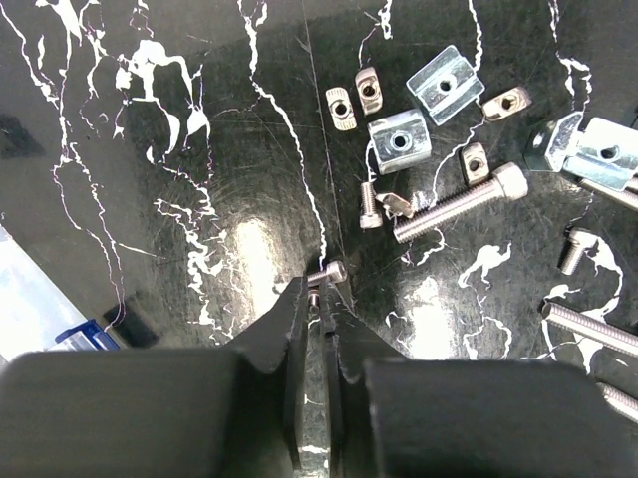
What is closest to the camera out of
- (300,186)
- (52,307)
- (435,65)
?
(435,65)

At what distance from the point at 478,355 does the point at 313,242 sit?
3.19 inches

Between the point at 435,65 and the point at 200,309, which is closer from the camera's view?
the point at 435,65

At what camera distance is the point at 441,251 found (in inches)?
5.91

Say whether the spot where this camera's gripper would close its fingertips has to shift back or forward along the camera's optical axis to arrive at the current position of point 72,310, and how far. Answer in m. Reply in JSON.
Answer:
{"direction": "forward", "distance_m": 0.025}

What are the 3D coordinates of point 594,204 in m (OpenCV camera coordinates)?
(0.100, -0.014, 0.140)

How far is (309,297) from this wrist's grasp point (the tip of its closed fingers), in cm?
1.1

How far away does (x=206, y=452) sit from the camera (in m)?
0.04

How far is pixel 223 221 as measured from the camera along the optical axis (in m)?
0.16

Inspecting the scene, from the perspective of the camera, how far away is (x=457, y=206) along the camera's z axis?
13.9 cm

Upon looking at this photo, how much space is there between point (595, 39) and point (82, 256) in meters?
0.21

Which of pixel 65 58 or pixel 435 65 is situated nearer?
pixel 435 65

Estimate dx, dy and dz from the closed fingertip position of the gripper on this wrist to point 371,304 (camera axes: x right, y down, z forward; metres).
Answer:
(0.023, 0.006, 0.009)

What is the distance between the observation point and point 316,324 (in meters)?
0.16

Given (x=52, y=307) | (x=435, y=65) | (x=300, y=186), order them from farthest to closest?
(x=52, y=307) → (x=300, y=186) → (x=435, y=65)

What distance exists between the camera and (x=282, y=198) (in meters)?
0.15

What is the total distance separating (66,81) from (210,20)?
0.214 feet

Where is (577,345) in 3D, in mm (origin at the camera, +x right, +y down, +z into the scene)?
(101, 40, 151)

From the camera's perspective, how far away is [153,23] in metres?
0.15

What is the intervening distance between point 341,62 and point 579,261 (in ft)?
0.38

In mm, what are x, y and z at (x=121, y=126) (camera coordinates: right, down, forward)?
(-81, -47, 156)

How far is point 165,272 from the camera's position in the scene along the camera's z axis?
0.17 meters

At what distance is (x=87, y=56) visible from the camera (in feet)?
0.50

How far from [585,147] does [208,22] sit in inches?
5.54

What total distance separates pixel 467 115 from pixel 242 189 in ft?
0.29

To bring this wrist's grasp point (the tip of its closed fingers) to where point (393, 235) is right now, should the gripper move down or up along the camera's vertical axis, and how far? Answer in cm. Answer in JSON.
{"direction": "up", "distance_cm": 2.2}
